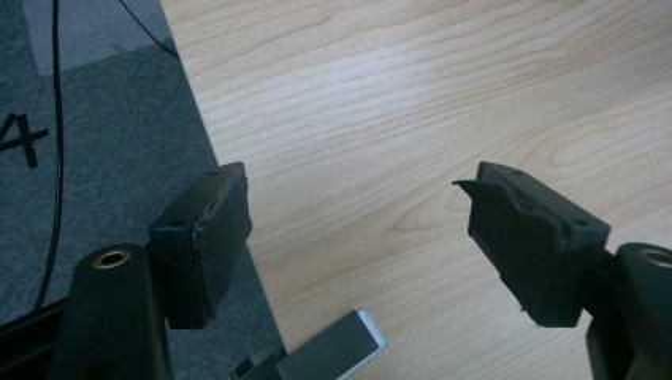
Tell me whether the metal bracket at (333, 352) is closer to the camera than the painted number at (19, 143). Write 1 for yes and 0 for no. 1
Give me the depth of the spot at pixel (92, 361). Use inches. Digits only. 1.9
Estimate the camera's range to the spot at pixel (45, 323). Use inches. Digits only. 2.4
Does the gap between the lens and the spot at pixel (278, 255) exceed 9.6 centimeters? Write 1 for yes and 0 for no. 1
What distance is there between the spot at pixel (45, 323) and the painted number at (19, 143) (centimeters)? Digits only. 110.1
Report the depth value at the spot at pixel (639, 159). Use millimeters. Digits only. 198
